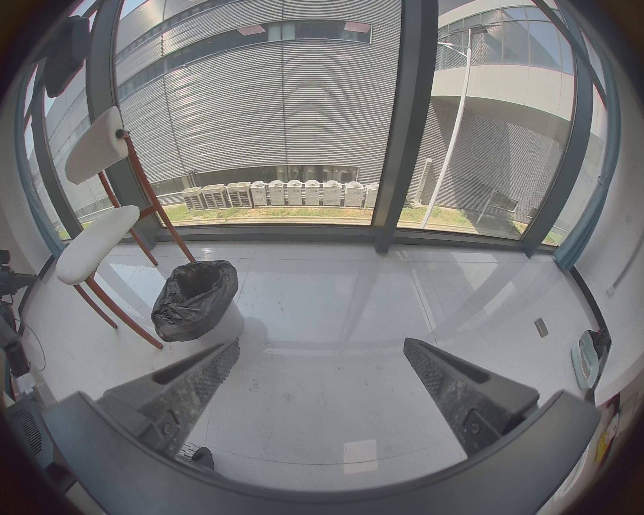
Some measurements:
Input: At what distance from the camera does the spot at pixel x=427, y=283 appear?
Output: 766 millimetres
Input: The spot at pixel x=344, y=139 — depth?
Output: 685 millimetres
Input: depth from camera for the spot at pixel x=358, y=240
Output: 955 millimetres
Input: What is the true 3D distance from the spot at pixel x=349, y=283 to the spot at pixel x=430, y=229?
Output: 688 millimetres
Input: Answer this for the image: the spot at pixel x=349, y=283 closer to the camera than the spot at pixel x=430, y=229?
Output: Yes
Input: Depth estimate for the spot at pixel x=248, y=349, please.
Output: 539 millimetres
Input: From the camera, how far is the spot at pixel x=403, y=192?
Output: 671 millimetres
Input: Tell me the distance between the spot at pixel x=344, y=139 and the spot at pixel x=427, y=283.
Output: 774 millimetres
